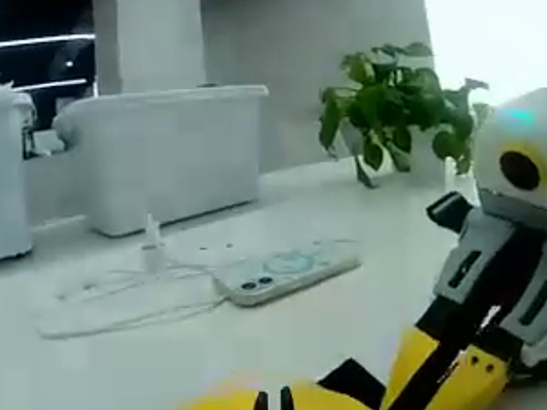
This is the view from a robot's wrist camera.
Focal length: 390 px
**Please give distance of the point at (70, 237) from the point at (59, 192).
A: 165 mm B: 300 mm C: 50 mm D: 91 mm**
B

**Find the distance between the point at (168, 15) and the point at (55, 225).
A: 1222 mm B: 2497 mm C: 5101 mm**
B

**Estimate the camera's range to the point at (168, 15).
A: 1759 mm B: 2743 mm**
B

**How far is the point at (62, 303) from where the picture was taken?
A: 371 mm B: 245 mm**
A

